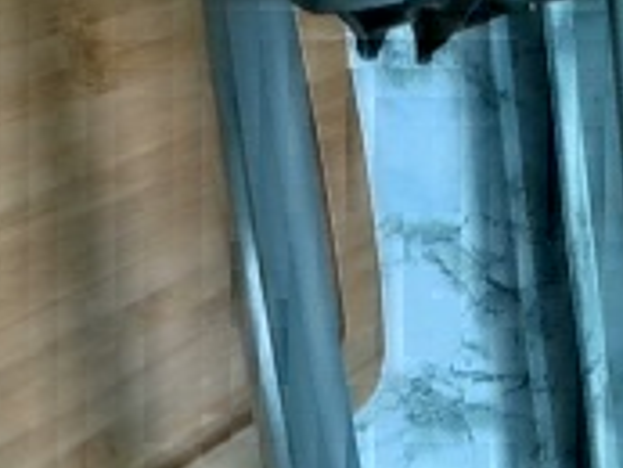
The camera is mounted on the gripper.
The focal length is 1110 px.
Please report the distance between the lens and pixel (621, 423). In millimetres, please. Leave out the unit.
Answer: 341
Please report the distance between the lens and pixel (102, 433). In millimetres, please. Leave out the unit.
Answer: 230
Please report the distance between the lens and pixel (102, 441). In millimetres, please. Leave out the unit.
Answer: 230
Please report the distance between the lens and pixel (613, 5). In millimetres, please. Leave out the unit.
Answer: 326
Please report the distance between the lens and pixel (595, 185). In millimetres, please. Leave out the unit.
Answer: 335
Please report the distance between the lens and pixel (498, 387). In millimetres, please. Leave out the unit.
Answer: 356
